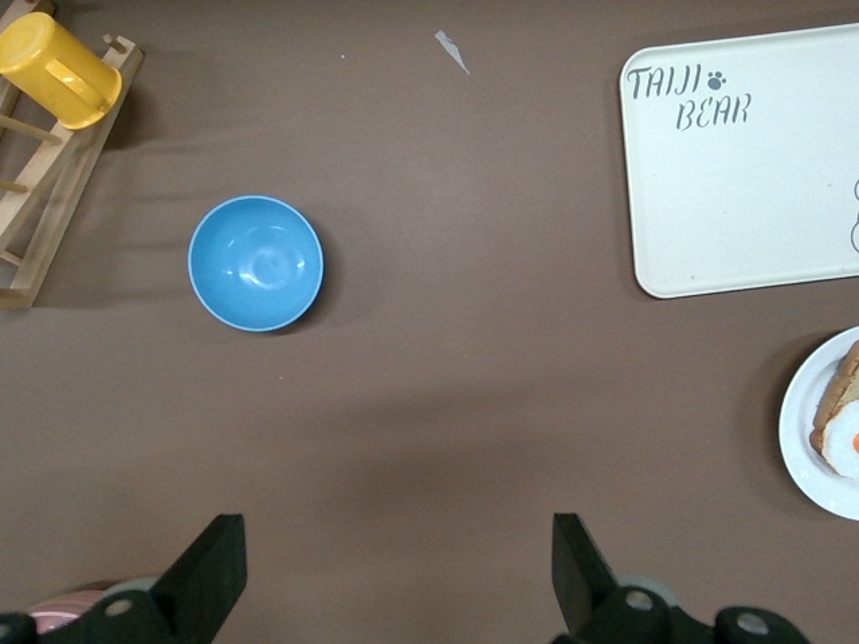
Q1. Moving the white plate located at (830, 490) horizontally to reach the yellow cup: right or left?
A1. left

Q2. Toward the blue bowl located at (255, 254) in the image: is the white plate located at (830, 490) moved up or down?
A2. up

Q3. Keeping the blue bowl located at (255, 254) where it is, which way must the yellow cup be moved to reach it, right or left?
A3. right

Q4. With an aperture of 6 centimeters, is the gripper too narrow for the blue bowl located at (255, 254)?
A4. yes

